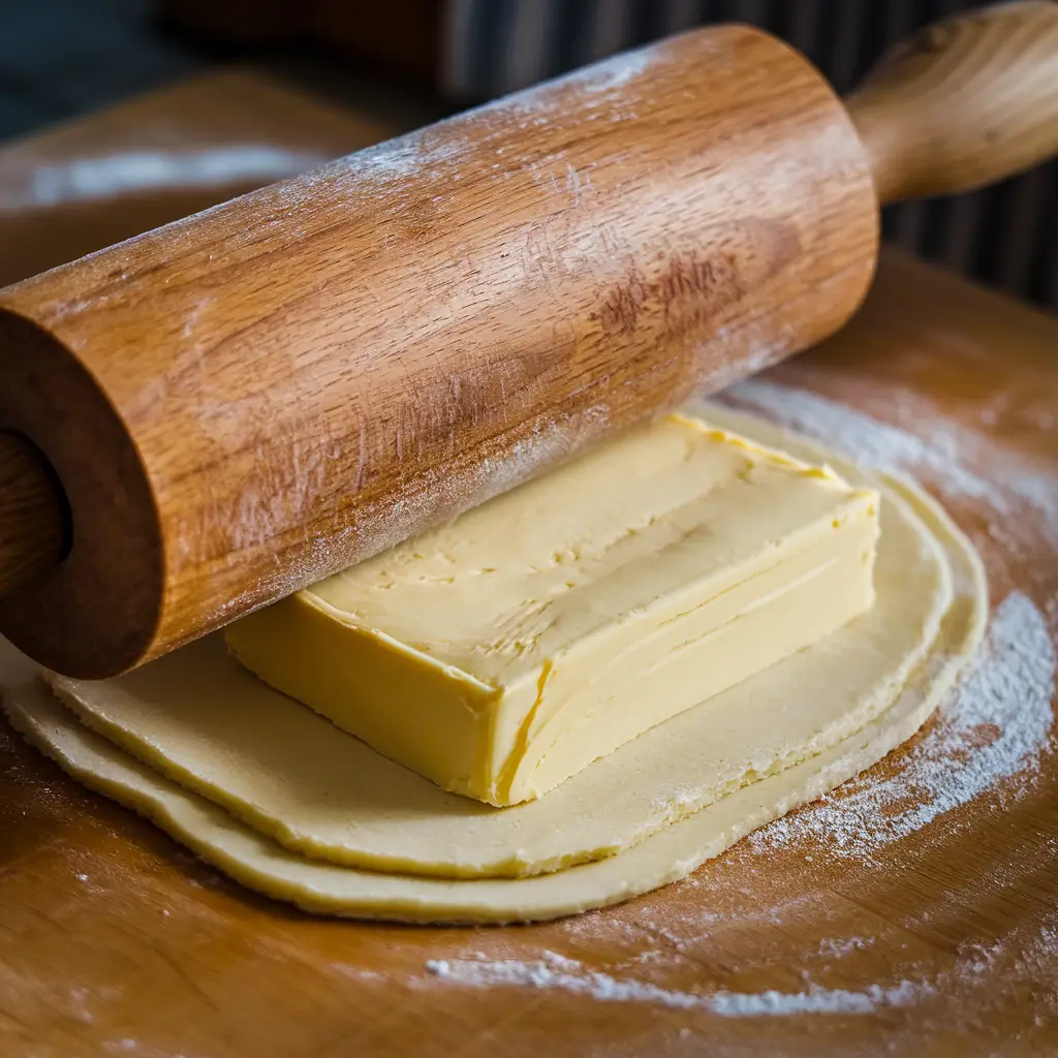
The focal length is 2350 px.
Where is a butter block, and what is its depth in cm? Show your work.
Location: (576, 611)
Opposite edges: (263, 679), (877, 510)
Apparent size = sqrt((877 - 263)**2 + (679 - 510)**2) = 637 px
Actual size ~ 11.5 cm
Distance = focal length * actual size / apparent size = 2350 * 11.5 / 637 = 42.4 cm
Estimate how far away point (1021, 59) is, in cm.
52.0
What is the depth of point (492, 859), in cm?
39.6
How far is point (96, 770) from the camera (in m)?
0.415
